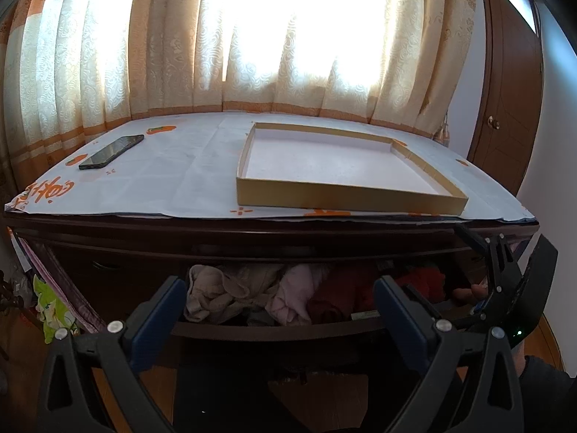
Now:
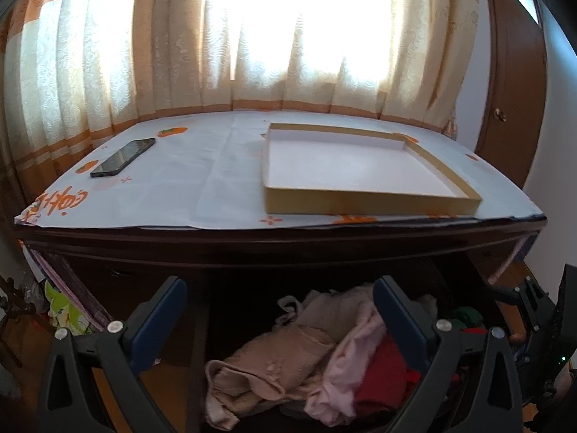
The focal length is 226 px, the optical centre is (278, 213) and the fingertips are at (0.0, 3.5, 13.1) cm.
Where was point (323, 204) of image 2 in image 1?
[295, 196]
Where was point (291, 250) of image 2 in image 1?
[261, 243]
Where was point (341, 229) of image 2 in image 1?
[312, 223]
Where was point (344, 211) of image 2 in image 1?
[318, 205]
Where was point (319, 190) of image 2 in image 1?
[291, 182]
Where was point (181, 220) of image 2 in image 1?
[156, 208]
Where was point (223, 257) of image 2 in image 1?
[195, 248]
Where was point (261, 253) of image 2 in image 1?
[231, 244]
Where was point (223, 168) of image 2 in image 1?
[204, 164]
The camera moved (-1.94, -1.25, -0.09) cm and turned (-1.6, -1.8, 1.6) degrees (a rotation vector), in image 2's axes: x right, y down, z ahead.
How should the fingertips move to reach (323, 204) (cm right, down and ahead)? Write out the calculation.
Match in image 1: (295, 196)
Lens distortion: small
Corrected for the turn = (295, 196) rotated by (1.6, 1.8, -1.6) degrees = (302, 189)
Parallax in x = 302 - 323 = -21 px
Pixels from centre = 302 - 278 = 24 px
Depth = (focal length * move right - pixels from centre * move ahead) / parallax = (226 * (-1.94) - 24 * (-0.09)) / (-21) = (-438.44 - (-2.16)) / (-21) = -436.28 / (-21) = 20.8 cm
Right of the camera = (x - centre x) * depth / focal length = (323 - 278) * 20.8 / 226 = 4.1 cm
Down from the camera = (y - centre y) * depth / focal length = (204 - 213) * 20.8 / 226 = -0.8 cm
Offset = (right, down, depth) - fingertips = (4.1, -0.8, 20.8) - (0.0, 3.5, 13.1) = (4.1, -4.3, 7.7) cm
Would the fingertips close on that exact spot? no
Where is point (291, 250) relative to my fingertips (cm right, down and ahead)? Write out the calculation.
Match in image 1: (261, 243)
Lens distortion: small
Corrected for the turn = (261, 243) rotated by (1.6, 1.8, -1.6) degrees = (269, 237)
Parallax in x = 269 - 291 = -22 px
Pixels from centre = 269 - 278 = -9 px
Depth = (focal length * move right - pixels from centre * move ahead) / parallax = (226 * (-1.94) - (-9) * (-0.09)) / (-22) = (-438.44 - 0.81) / (-22) = -439.25 / (-22) = 20.0 cm
Right of the camera = (x - centre x) * depth / focal length = (291 - 278) * 20.0 / 226 = 1.2 cm
Down from the camera = (y - centre y) * depth / focal length = (250 - 213) * 20.0 / 226 = 3.3 cm
Offset = (right, down, depth) - fingertips = (1.2, 3.3, 20.0) - (0.0, 3.5, 13.1) = (1.2, -0.2, 6.9) cm
Would the fingertips close on that exact spot? no
